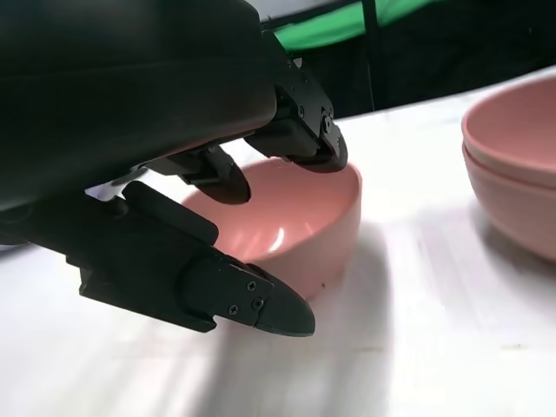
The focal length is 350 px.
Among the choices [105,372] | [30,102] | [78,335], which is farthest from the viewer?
[78,335]

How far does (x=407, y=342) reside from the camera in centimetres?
16.3

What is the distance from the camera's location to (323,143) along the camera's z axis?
132mm

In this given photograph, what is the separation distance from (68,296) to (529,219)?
12.61 inches

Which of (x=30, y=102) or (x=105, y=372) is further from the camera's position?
(x=105, y=372)

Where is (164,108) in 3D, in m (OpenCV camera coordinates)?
(-0.022, -0.019, 0.064)

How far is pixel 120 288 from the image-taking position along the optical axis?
0.082m

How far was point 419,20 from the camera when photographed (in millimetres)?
626

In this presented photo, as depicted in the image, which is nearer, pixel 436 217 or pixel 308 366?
pixel 308 366

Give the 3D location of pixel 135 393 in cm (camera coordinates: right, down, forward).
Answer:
(-7.7, 9.8, 17.9)

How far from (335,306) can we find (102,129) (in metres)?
0.165

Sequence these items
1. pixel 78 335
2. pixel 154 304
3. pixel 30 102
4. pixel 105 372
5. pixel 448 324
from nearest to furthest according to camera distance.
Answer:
pixel 30 102
pixel 154 304
pixel 448 324
pixel 105 372
pixel 78 335

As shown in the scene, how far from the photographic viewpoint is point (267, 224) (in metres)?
0.268

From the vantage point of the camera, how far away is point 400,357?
0.157m

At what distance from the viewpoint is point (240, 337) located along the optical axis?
19.4 centimetres

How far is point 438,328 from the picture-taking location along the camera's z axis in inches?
6.49

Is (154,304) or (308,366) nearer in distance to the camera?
(154,304)

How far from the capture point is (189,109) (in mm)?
69

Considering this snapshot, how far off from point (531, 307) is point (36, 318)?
327 millimetres

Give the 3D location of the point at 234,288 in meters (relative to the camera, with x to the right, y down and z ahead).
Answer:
(-0.014, 0.024, 0.102)

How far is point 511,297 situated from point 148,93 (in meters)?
0.187

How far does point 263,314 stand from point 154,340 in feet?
0.435

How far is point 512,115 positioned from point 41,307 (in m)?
0.368
